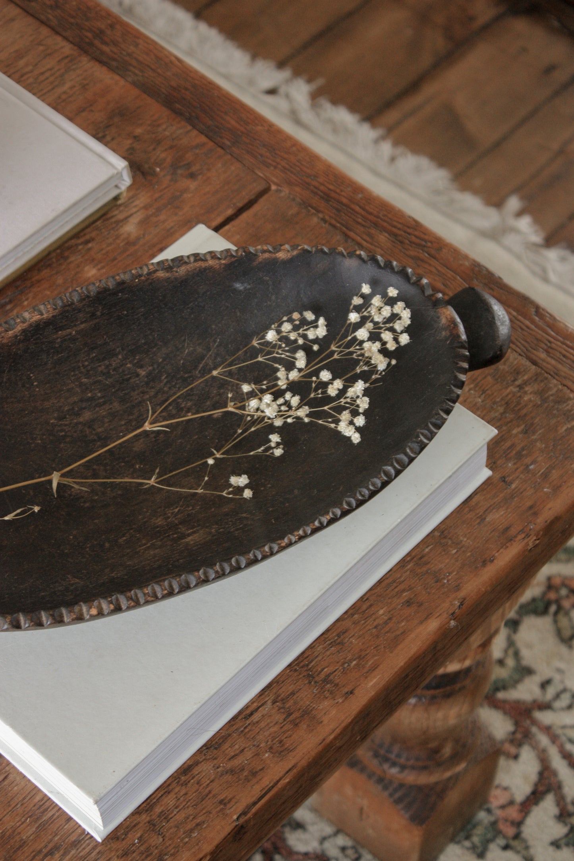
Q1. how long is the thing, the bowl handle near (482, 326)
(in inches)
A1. Approximately 1.8 inches.

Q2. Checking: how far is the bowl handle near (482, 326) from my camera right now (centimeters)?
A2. Depth: 74.8 centimeters.

